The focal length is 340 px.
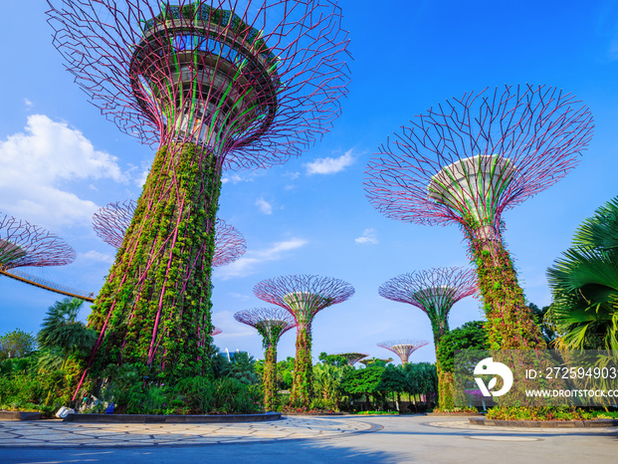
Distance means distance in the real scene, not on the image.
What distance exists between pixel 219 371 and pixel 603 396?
11.3 m

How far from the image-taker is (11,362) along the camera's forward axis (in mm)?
15966

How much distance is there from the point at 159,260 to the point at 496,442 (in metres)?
8.58

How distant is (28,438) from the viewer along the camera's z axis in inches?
153

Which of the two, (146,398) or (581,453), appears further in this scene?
(146,398)

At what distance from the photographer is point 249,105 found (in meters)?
12.4

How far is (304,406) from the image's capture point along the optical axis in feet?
70.7

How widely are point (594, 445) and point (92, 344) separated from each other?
377 inches

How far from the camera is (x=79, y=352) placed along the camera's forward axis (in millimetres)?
8091

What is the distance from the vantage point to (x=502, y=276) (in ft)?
35.5

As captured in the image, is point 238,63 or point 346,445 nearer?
point 346,445

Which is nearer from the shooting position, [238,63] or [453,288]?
[238,63]

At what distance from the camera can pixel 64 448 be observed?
131 inches

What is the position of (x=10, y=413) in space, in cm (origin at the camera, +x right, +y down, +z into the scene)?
(-601, 365, 666)

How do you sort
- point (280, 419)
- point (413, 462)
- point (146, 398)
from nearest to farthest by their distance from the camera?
point (413, 462) → point (146, 398) → point (280, 419)

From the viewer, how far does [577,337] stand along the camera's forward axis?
560 centimetres

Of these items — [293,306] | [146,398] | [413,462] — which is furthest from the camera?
[293,306]

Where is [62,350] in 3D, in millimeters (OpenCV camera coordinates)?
(-5907, 2837, 7969)

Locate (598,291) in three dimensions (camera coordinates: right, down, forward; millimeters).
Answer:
(4352, 890, 5339)

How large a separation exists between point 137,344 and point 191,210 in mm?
4024

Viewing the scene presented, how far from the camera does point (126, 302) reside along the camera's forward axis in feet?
29.7

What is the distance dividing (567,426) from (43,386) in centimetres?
1272

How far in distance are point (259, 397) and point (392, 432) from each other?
3.92 m
